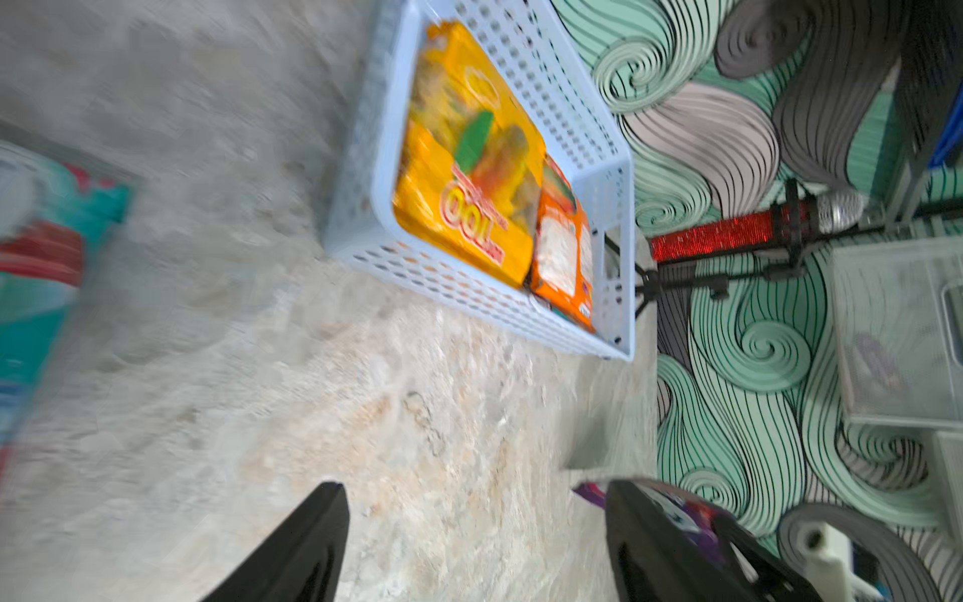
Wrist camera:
Prompt: Euclidean distance to the gripper's fingertips: which is smaller, that of the light blue basket at (519, 32) or that of the yellow bag at (473, 155)? Name the object.
Response: The yellow bag.

Prompt: On which side of the orange bag at (563, 239) do the gripper's jaws appear in the photo, left or right?
Response: Left.

Prompt: From where the camera sits, is the yellow bag at (473, 155) farther or closer than the orange bag at (563, 239)?
Response: Closer.

Prompt: With respect to the orange bag at (563, 239), does the light blue basket at (519, 32) appear down or up in the frame?
Response: Up.

